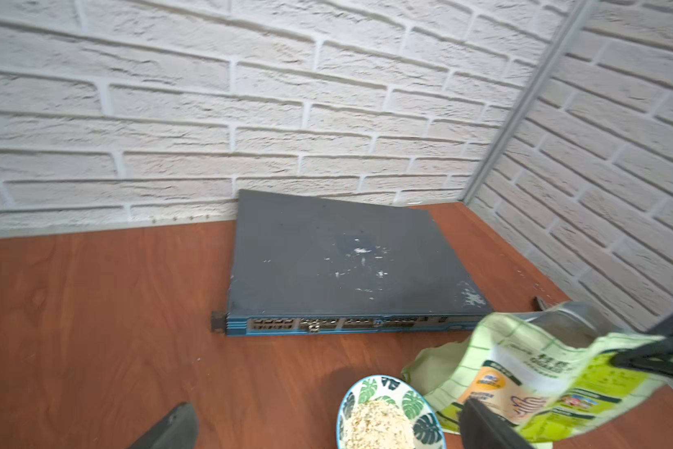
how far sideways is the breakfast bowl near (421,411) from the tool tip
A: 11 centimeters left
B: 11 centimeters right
B: 11 centimeters right

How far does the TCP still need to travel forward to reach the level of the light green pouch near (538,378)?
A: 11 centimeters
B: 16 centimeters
A: 11 centimeters

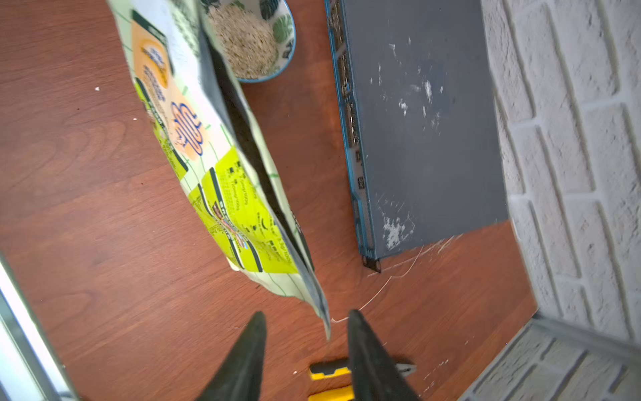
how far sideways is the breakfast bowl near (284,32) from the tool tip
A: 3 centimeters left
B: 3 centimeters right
A: 3 centimeters left

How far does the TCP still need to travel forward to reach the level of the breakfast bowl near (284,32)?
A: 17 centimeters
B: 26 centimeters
B: 26 centimeters

